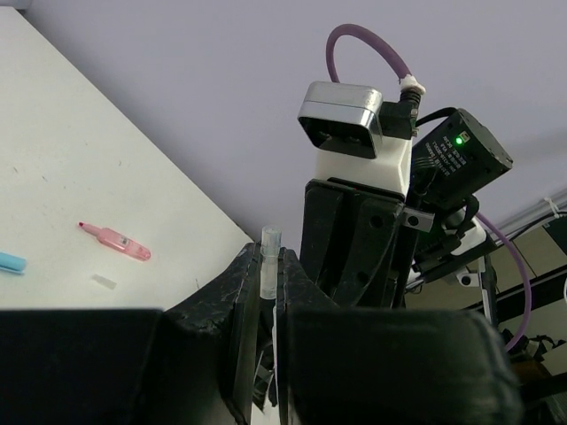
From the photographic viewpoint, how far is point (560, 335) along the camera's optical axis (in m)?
2.816

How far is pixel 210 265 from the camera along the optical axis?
0.686 meters

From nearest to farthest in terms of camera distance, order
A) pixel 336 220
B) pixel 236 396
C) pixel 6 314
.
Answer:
pixel 6 314 < pixel 236 396 < pixel 336 220

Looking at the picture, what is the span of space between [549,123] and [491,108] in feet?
0.345

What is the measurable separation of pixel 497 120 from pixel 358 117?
60.3cm

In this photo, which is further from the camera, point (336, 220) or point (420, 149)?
point (420, 149)

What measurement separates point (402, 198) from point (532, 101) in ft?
1.921

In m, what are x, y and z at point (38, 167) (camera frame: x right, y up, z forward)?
(-0.374, 0.073, 0.526)

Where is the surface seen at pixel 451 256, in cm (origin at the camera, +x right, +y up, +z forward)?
(25.6, -6.2, 52.9)

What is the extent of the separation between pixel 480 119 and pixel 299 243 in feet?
1.553

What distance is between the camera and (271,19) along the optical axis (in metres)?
0.647

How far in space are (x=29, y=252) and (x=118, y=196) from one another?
0.610 feet

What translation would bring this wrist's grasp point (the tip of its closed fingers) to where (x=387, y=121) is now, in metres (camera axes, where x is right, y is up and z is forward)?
(0.061, 0.067, 0.035)

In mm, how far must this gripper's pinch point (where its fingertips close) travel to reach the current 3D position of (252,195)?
690

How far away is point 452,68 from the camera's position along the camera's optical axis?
24.45 inches

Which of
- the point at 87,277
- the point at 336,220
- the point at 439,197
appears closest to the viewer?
the point at 336,220

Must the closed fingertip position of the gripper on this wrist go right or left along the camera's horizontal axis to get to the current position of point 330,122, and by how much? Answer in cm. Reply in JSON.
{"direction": "right", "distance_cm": 3.1}

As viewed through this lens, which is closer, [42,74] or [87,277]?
[87,277]

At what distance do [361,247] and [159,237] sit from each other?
0.508 meters

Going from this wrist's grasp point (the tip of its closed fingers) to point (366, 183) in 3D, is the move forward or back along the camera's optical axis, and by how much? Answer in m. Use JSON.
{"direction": "forward", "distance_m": 0.065}

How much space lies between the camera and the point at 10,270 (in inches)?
16.36

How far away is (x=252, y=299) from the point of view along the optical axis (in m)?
0.092

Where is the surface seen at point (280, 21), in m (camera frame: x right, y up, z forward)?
(-0.006, 0.363, 0.646)

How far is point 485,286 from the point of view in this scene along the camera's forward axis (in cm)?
73.9

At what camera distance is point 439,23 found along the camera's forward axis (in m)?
0.593

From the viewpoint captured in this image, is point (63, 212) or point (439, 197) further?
point (63, 212)

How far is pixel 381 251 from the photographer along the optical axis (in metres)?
0.194
